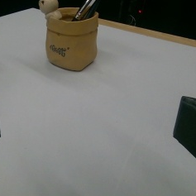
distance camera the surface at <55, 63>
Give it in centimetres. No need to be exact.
29 cm
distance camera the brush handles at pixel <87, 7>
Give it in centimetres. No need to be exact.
26 cm
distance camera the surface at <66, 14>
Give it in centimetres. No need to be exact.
29 cm
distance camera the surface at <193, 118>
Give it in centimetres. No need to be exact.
8 cm
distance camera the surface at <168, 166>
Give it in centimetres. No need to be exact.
17 cm
